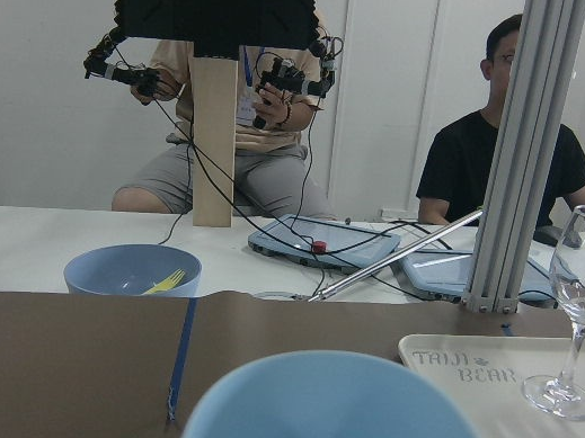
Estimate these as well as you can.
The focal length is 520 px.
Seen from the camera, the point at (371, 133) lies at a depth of 259.1 cm.
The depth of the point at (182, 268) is 84.5 cm.
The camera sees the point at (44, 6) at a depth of 224.3 cm.
